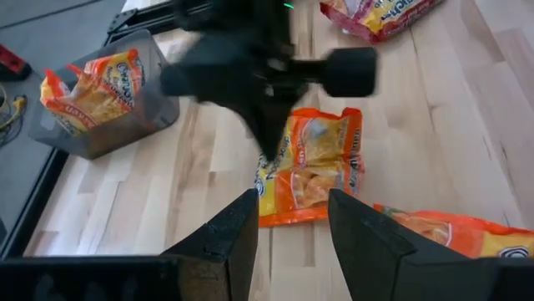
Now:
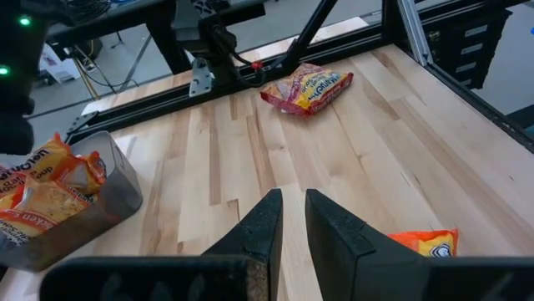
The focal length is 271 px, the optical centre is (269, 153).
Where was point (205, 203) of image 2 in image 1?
[240, 135]
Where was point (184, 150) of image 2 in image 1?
hidden
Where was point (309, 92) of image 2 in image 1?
[385, 9]
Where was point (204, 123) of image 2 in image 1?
hidden
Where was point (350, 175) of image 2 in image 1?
[415, 129]
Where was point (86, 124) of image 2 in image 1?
[125, 23]
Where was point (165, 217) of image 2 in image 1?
[199, 142]
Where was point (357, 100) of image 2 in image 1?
[448, 26]
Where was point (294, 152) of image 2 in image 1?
hidden
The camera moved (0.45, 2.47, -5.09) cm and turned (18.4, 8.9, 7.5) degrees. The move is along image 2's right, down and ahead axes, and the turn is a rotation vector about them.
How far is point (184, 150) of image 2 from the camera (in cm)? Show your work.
In image 1: hidden, so can't triangulate
Estimated depth ~ 48.9 cm
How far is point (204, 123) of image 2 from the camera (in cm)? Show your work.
In image 1: hidden, so can't triangulate
Estimated depth ~ 53.1 cm
